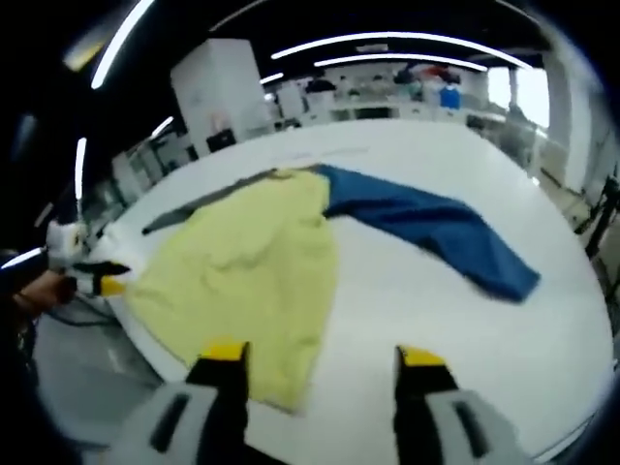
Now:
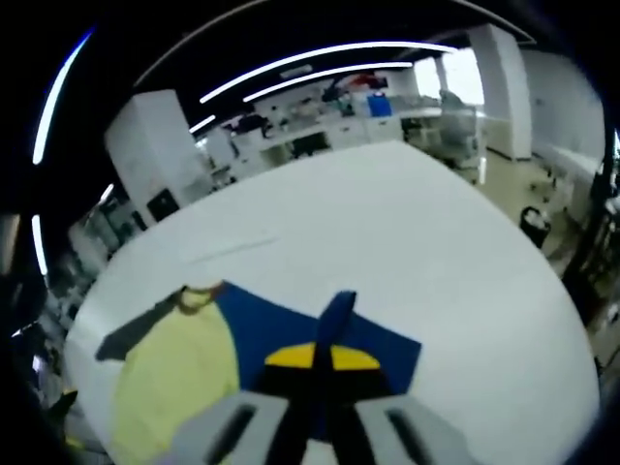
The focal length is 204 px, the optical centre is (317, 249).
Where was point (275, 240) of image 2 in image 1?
[363, 149]
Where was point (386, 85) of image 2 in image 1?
[458, 82]
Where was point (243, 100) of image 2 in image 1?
[314, 64]
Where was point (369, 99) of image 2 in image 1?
[440, 90]
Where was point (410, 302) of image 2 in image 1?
[462, 187]
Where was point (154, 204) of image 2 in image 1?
[213, 141]
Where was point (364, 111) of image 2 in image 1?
[434, 100]
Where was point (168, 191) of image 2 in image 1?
[230, 131]
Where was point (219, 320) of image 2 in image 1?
[316, 179]
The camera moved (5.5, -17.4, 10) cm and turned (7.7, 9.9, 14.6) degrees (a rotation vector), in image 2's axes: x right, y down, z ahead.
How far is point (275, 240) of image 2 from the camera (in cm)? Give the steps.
Match in image 1: (363, 149)
Lens distortion: too large to triangulate
Depth ≈ 38.1 cm
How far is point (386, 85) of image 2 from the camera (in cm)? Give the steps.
Match in image 1: (458, 82)
Lens distortion: too large to triangulate
Depth ≈ 333.2 cm
